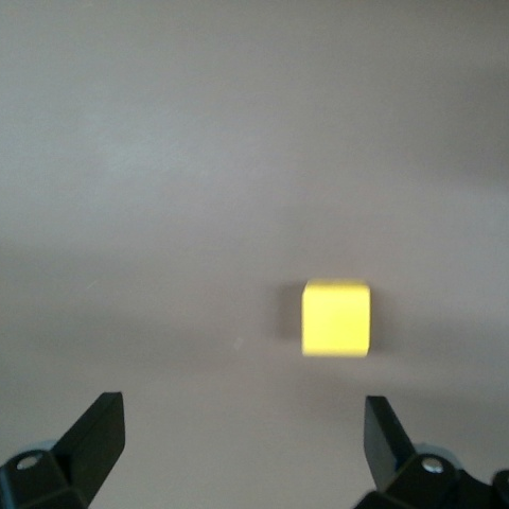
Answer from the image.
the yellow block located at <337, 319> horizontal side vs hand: Right
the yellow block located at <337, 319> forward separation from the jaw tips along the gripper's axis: 5.5 in
